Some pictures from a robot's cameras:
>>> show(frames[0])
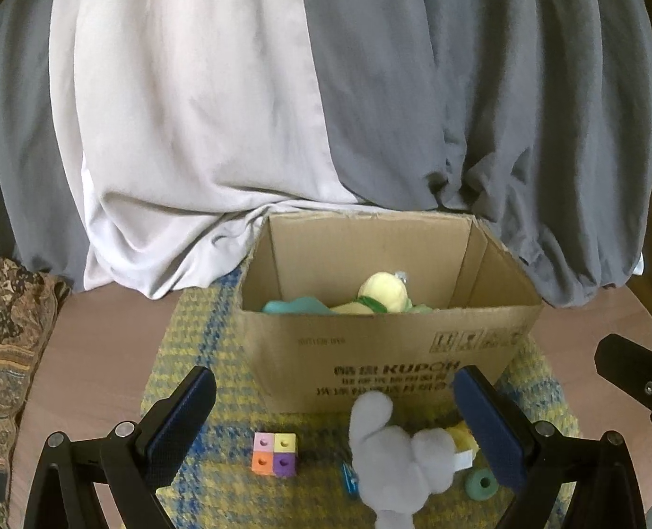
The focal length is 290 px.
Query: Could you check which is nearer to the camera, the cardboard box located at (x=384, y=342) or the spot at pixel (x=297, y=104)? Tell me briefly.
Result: The cardboard box located at (x=384, y=342) sits closer.
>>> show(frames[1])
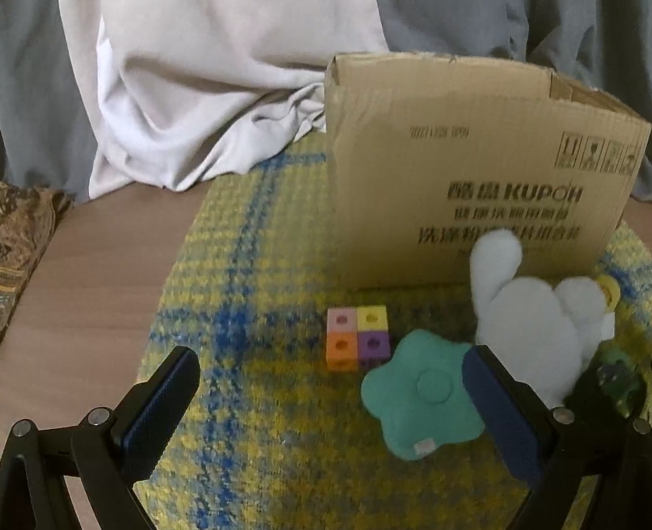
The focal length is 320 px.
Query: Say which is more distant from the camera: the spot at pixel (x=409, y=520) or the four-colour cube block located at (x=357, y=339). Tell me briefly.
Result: Looks like the four-colour cube block located at (x=357, y=339).
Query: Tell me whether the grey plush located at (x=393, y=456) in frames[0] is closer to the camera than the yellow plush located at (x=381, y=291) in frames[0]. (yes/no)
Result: Yes.
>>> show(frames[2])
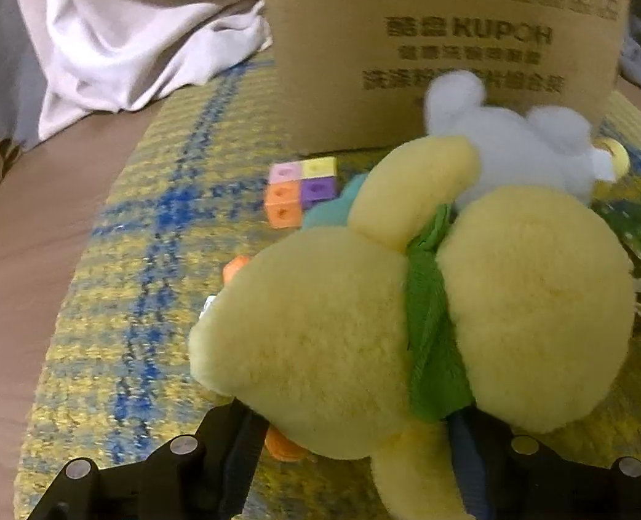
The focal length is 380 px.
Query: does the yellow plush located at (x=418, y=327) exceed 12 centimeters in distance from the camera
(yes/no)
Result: No.
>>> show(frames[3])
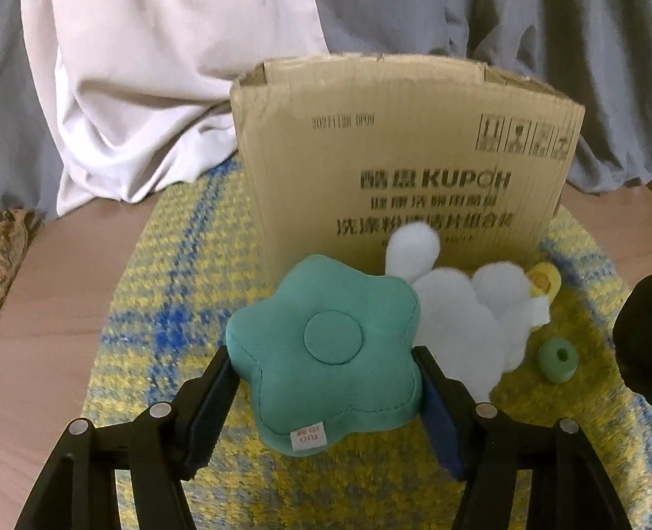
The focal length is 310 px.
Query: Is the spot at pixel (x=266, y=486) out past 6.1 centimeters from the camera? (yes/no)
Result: Yes.
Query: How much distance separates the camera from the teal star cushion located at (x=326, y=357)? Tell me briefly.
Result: 9.8 centimeters.
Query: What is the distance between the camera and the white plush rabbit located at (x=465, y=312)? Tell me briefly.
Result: It's 14.5 centimeters away.
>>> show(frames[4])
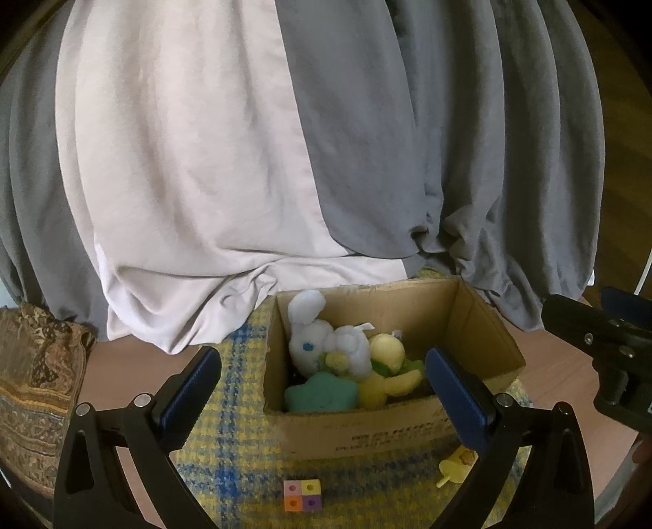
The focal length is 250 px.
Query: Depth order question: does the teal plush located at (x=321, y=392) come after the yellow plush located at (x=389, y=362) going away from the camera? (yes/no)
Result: No.
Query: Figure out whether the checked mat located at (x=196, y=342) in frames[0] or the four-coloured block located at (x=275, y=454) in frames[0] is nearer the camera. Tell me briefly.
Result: The four-coloured block is closest.
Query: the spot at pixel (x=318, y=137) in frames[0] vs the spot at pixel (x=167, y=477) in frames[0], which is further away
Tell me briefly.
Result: The spot at pixel (x=318, y=137) in frames[0] is further.
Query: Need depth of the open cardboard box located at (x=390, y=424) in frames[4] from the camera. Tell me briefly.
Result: 17.7 centimeters.
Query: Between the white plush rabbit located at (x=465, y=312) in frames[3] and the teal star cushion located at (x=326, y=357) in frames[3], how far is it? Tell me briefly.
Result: The distance is about 8.6 centimeters.
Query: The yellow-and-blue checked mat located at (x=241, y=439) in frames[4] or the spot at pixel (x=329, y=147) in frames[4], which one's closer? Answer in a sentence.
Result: The yellow-and-blue checked mat located at (x=241, y=439) in frames[4] is nearer the lens.
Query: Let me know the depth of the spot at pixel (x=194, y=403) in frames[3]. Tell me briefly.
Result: I'd estimate 7.5 centimeters.
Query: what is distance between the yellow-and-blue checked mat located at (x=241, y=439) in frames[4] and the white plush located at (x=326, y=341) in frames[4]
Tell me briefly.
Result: My estimate is 18.3 centimeters.
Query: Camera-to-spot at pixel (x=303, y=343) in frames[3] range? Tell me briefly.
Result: The depth is 10.1 centimeters.
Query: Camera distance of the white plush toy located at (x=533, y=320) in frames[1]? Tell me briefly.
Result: It's about 14.7 centimeters away.
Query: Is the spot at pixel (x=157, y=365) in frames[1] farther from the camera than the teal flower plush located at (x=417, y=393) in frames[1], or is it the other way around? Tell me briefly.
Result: The spot at pixel (x=157, y=365) in frames[1] lies farther out.
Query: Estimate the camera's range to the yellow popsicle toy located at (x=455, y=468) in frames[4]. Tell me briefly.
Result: Roughly 18.6 centimeters.
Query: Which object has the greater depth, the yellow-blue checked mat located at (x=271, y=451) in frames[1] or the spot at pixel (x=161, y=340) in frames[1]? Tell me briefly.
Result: the spot at pixel (x=161, y=340) in frames[1]
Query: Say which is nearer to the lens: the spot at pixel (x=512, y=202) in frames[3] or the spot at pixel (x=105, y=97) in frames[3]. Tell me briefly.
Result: The spot at pixel (x=512, y=202) in frames[3], it seems.
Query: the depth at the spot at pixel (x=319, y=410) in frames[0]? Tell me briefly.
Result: It's 26.2 centimeters away.
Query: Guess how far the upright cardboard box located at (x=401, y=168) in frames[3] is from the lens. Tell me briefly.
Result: Close to 16.9 centimeters.
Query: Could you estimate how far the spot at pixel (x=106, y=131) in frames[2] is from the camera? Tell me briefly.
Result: Roughly 40.4 centimeters from the viewpoint.
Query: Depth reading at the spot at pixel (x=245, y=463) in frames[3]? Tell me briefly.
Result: 14.6 centimeters.
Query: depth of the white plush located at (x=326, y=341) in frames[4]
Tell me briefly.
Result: I'd estimate 25.9 centimeters.
